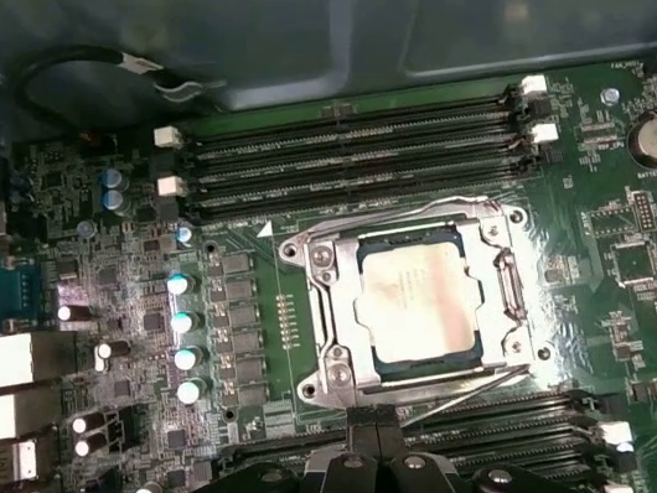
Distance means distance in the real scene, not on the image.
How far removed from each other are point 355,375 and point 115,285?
0.102 meters

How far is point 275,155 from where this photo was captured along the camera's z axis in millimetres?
204

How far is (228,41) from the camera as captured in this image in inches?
6.49

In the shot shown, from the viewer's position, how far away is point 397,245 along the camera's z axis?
0.639ft

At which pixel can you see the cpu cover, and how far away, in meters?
[327,307], 0.193 meters

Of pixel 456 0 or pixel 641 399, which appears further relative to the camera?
pixel 641 399

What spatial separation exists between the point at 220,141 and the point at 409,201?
0.082 metres

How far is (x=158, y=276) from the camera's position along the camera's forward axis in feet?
0.659

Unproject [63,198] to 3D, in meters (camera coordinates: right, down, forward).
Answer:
(-0.110, -0.020, 0.206)

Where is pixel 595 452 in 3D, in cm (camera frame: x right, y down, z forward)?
(9.9, 7.7, 17.9)

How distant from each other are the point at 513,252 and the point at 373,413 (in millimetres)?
90

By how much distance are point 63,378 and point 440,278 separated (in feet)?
0.502

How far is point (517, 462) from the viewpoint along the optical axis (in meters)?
0.185

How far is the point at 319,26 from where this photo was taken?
0.533 feet

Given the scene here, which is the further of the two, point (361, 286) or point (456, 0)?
point (361, 286)

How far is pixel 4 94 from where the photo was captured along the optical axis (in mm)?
165

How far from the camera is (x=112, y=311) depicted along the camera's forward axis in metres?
0.199

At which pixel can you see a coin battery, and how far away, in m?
[656,139], 0.198 m

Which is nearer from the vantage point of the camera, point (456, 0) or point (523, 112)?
point (456, 0)
